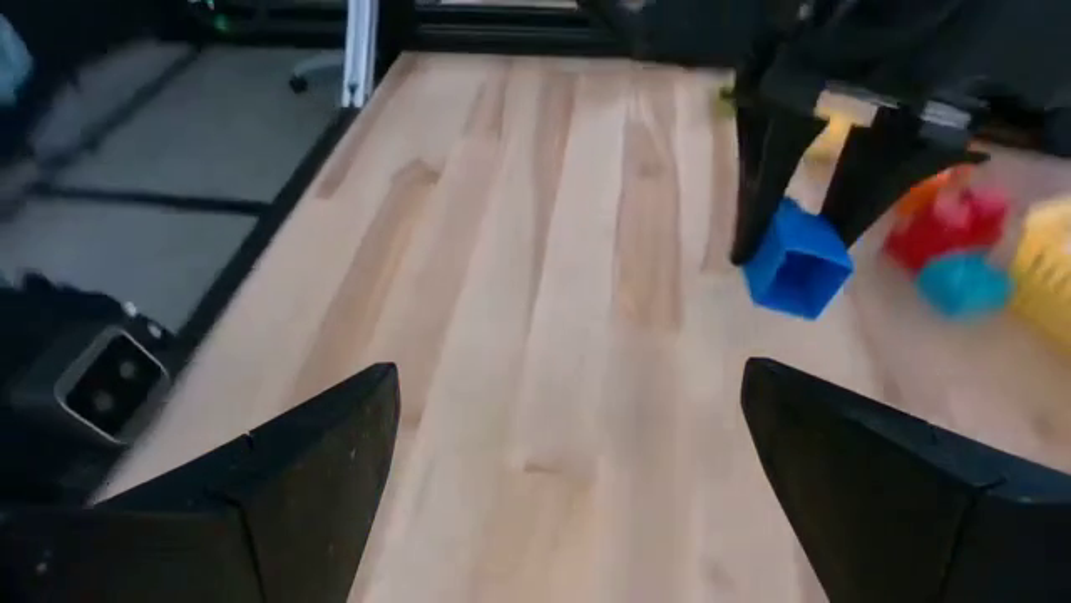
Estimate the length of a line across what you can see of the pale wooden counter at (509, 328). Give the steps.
Physical span: about 45.8 cm
Edge pixels: (213, 328), (1016, 328)
Span in pixels = 1016 - 213 = 803 px
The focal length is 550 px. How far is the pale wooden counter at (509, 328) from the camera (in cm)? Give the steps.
Depth = focal length * physical span / span in pixels = 550 * 45.8 / 803 = 31.4 cm
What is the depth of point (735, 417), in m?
0.27
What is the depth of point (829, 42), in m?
0.20
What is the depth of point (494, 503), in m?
0.25
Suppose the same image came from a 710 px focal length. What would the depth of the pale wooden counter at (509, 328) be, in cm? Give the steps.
Depth = focal length * physical span / span in pixels = 710 * 45.8 / 803 = 40.5 cm
